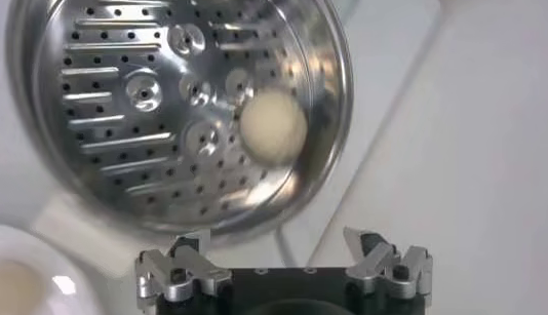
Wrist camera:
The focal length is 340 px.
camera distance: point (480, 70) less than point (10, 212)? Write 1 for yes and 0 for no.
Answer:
0
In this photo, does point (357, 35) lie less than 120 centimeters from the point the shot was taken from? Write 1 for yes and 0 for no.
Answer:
1
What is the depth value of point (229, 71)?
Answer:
37.0 centimeters
